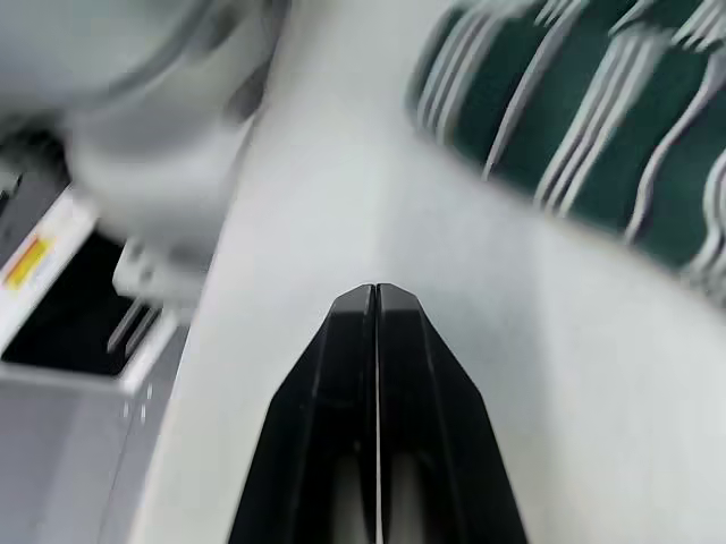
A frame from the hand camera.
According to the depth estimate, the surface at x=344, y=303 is eighty-one millimetres from the camera.
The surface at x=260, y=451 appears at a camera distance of fifty-nine millimetres.
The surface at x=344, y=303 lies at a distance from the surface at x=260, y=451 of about thirty-five millimetres.
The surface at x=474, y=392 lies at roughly sixty-two millimetres from the camera.
